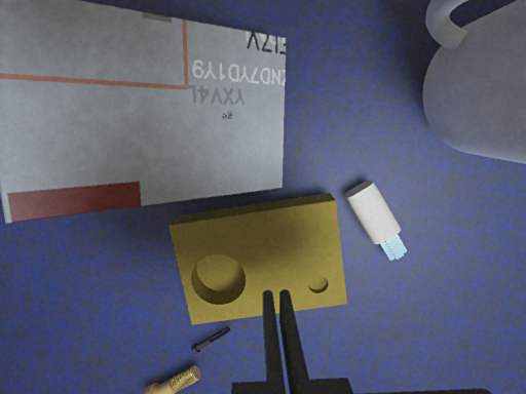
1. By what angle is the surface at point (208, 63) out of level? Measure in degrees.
35
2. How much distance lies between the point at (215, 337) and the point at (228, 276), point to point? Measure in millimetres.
45
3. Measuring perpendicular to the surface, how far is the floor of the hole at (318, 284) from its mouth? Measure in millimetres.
5
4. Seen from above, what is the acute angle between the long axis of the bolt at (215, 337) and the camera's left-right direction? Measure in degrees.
33
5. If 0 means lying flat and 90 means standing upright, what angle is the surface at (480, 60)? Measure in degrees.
90
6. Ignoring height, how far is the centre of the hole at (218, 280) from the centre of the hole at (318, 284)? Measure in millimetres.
60
